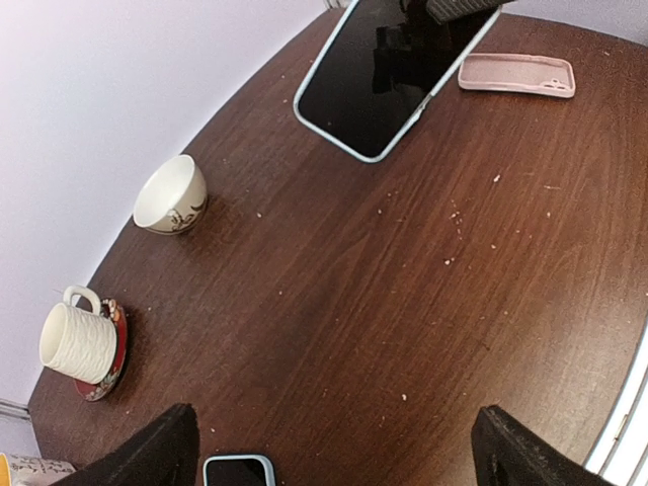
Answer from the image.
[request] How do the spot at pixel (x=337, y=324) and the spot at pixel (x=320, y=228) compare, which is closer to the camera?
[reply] The spot at pixel (x=337, y=324)
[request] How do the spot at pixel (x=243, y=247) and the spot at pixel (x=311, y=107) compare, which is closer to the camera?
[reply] The spot at pixel (x=311, y=107)
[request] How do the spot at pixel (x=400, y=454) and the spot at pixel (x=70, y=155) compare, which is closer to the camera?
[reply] The spot at pixel (x=400, y=454)
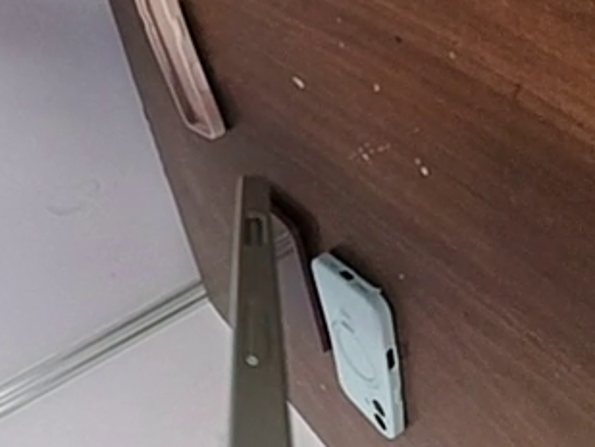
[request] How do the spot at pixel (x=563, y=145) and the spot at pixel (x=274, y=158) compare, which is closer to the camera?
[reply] The spot at pixel (x=563, y=145)
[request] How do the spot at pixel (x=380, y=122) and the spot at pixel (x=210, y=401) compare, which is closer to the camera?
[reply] The spot at pixel (x=380, y=122)
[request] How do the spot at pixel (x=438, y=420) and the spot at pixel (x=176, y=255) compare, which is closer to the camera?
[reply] The spot at pixel (x=438, y=420)
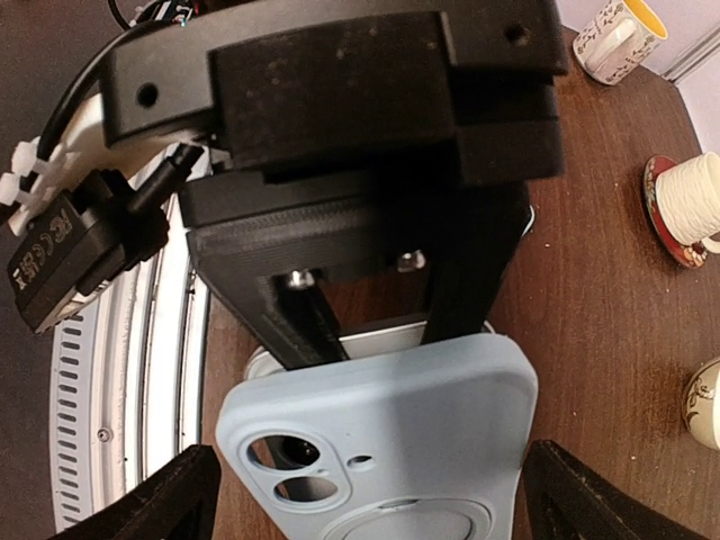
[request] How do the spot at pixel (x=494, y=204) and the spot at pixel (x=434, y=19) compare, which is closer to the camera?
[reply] The spot at pixel (x=434, y=19)
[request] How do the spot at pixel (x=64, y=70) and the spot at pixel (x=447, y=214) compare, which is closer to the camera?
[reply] The spot at pixel (x=447, y=214)
